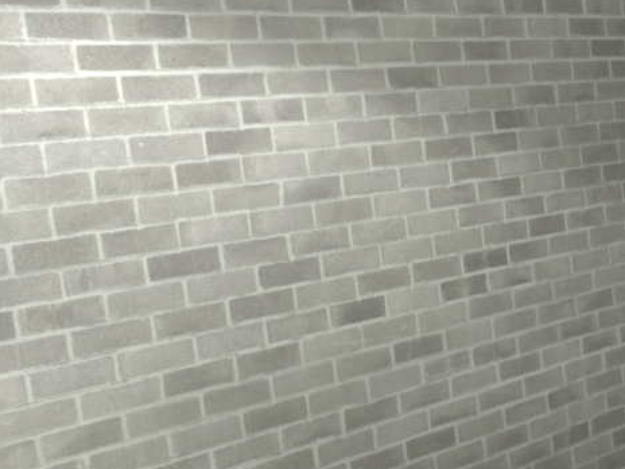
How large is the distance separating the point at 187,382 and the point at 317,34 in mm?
1242

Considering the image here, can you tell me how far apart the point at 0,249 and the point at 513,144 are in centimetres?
217

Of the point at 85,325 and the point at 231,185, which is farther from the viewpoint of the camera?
the point at 231,185

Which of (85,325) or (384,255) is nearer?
(85,325)

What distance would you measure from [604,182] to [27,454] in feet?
9.17

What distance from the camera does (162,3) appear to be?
363cm

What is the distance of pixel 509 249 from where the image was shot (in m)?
4.61

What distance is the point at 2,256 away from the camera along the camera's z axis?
3254 mm

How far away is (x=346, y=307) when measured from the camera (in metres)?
4.04

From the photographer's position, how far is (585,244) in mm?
4925

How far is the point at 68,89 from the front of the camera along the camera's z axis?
11.2 ft

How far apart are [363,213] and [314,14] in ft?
2.24

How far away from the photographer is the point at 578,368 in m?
4.85

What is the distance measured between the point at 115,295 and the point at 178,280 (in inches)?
8.7

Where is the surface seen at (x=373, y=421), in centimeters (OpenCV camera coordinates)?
(21, 64, 409)

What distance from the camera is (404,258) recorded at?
13.9ft

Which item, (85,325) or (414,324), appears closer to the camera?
(85,325)

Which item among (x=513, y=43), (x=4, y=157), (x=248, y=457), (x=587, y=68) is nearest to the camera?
(x=4, y=157)

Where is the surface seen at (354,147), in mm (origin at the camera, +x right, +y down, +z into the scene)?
(147, -295, 4104)

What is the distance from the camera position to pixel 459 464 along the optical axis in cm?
436

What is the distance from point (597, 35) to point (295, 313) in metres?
2.03

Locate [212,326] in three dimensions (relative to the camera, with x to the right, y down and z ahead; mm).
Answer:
(-305, 283, 3680)

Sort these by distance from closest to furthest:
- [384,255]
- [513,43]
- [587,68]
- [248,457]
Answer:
[248,457] < [384,255] < [513,43] < [587,68]
